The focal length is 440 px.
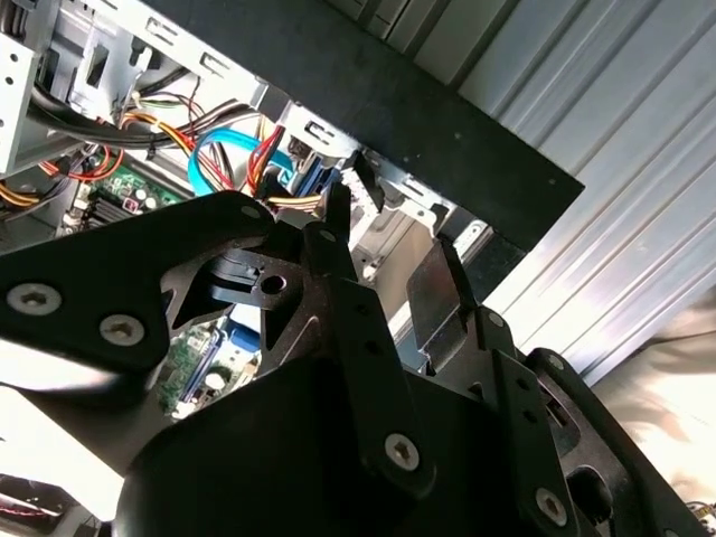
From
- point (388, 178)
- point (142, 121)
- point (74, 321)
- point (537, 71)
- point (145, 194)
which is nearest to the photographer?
point (74, 321)

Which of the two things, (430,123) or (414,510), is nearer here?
(414,510)

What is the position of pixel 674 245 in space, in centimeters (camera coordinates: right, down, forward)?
(27.5, -1.8, 37.9)

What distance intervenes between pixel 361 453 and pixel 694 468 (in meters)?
0.763

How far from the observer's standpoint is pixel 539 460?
76 millimetres

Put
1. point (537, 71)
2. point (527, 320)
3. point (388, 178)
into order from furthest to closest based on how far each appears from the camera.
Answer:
1. point (527, 320)
2. point (537, 71)
3. point (388, 178)

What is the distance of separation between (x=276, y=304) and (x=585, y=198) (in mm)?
336

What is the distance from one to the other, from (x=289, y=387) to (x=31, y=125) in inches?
11.15

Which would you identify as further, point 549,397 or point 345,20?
point 345,20

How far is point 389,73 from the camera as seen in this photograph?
165 millimetres

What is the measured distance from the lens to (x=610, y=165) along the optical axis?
0.351m

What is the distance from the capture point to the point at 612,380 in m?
0.645

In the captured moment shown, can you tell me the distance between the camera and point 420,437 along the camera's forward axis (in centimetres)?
6.8

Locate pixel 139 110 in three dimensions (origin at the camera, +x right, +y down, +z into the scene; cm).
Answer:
(-15.0, -10.8, 30.4)

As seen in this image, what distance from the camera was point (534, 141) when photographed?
0.346 meters

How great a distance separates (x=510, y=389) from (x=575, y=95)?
312mm

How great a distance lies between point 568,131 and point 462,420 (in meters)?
0.323

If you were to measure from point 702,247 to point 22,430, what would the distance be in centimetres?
47.0

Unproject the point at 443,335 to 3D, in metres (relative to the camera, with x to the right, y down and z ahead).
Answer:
(0.025, 0.020, 0.129)

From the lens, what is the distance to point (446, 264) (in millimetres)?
144

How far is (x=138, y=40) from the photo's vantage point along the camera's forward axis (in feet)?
0.892

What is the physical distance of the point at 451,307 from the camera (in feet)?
0.433

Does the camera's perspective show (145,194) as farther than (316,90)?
Yes
